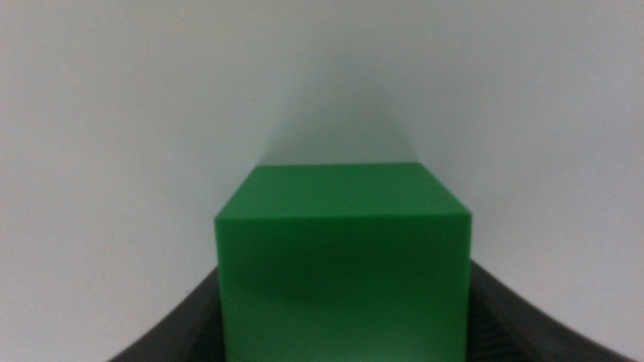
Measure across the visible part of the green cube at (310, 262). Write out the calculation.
Physical span ≈ 5.1 cm
Edge pixels: (219, 262), (468, 262)
Span in pixels = 468 − 219 = 249 px
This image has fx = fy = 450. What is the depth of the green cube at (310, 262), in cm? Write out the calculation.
Depth = focal length × physical span ÷ span in pixels = 450 × 5.1 ÷ 249 = 9.2 cm
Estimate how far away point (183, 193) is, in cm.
14.6
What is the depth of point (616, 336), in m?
0.159
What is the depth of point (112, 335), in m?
0.157
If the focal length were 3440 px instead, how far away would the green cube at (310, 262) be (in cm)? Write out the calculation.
Depth = focal length × physical span ÷ span in pixels = 3440 × 5.1 ÷ 249 = 70.5 cm
